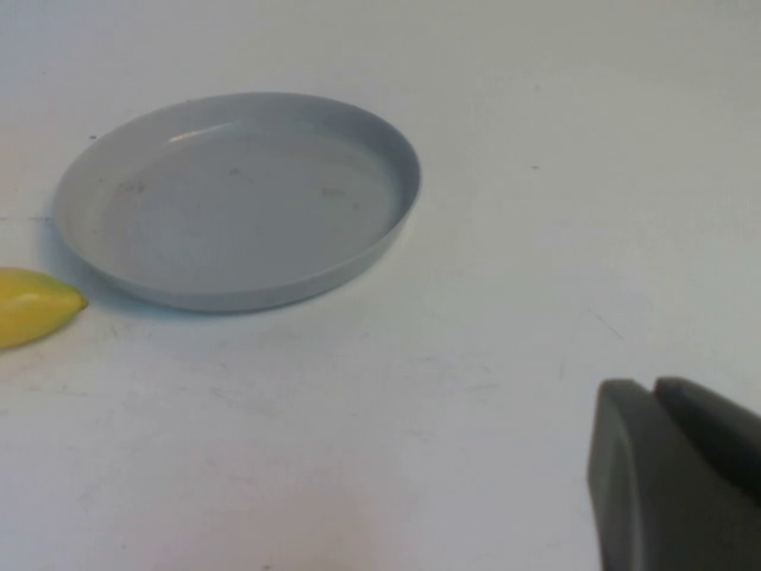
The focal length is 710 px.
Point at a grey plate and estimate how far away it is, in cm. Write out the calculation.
Position in the image: (239, 201)
Edge pixels: (52, 202), (413, 202)
Size in the image = 413 - 52 = 361 px
Real size: about 18.0 cm
Depth = focal length * real size / size in the image = 710 * 18.0 / 361 = 35.4 cm
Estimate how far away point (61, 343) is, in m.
0.31
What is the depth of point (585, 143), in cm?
42.6
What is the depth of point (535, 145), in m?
0.42
